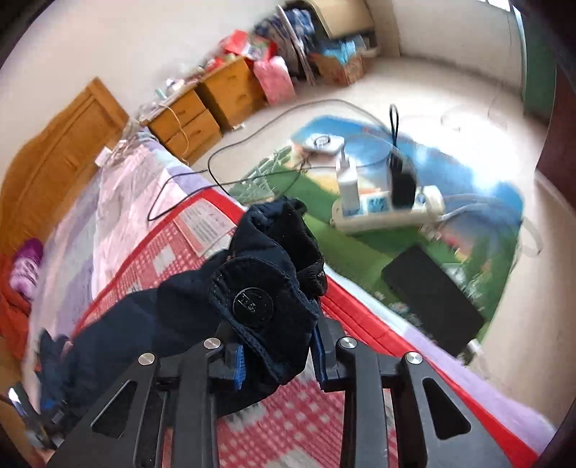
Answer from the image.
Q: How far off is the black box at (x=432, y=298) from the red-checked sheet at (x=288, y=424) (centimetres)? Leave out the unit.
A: 18.4
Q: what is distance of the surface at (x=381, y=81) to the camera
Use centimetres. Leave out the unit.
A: 141.3
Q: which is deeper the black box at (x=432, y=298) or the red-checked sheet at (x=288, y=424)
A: black box
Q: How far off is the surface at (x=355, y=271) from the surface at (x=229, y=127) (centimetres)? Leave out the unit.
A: 166.1
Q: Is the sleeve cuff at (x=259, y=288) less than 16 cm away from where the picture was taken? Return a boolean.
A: True
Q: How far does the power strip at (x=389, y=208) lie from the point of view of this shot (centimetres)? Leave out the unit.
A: 28.2
